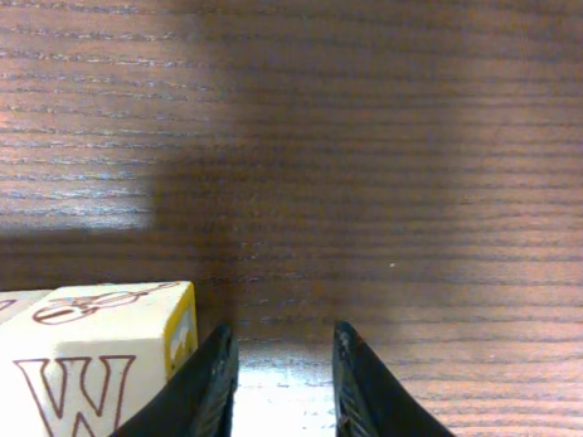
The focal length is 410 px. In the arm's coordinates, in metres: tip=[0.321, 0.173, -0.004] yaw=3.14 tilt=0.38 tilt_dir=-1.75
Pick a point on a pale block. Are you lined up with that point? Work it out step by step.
Pale block: pixel (86, 354)
Where the gripper would land: (271, 346)
Error right in the picture ≈ -0.034 m
Error up in the picture ≈ 0.011 m
Picture right, in the arm's axes = (cos(yaw), sin(yaw)) = (cos(3.14), sin(3.14)) = (-1.000, 0.002)
Picture up, in the arm's axes = (-sin(yaw), cos(yaw)) = (-0.002, -1.000)
Move = error right * picture right + error up * picture up = -0.034 * (-1.000, 0.002) + 0.011 * (-0.002, -1.000) = (0.034, -0.011) m
Target = tip + move = (0.321, 0.173) + (0.034, -0.011) = (0.355, 0.162) m
Distance to move = sqrt(0.034^2 + (-0.011)^2) = 0.036 m
Lined up (within 0.02 m)? 0.036 >= 0.02, so no
